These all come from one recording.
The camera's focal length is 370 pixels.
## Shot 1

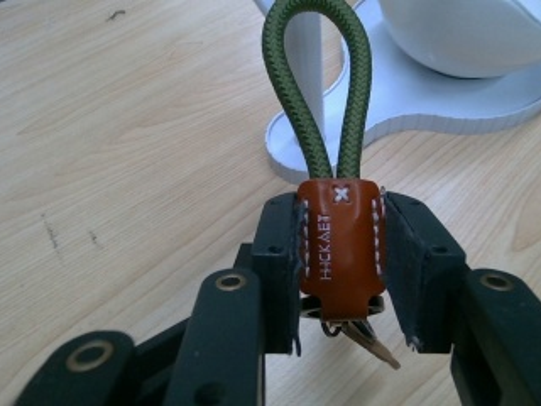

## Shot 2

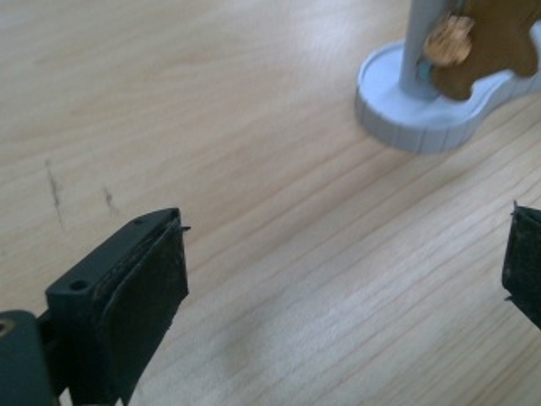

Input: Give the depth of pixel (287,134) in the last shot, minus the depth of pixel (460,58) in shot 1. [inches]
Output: -1.5 in.
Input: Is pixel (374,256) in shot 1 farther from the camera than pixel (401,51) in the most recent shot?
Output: Nope.
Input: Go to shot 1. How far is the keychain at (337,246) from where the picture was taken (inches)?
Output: 3.7 in.
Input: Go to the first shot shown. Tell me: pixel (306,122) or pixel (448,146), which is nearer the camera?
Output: Pixel (306,122).
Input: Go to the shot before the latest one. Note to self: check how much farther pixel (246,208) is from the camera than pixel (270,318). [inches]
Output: 6.1 in.
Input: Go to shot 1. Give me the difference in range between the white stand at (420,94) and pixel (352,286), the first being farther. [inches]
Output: 6.1 in.
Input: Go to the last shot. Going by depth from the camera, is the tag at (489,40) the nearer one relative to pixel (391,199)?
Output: Yep.
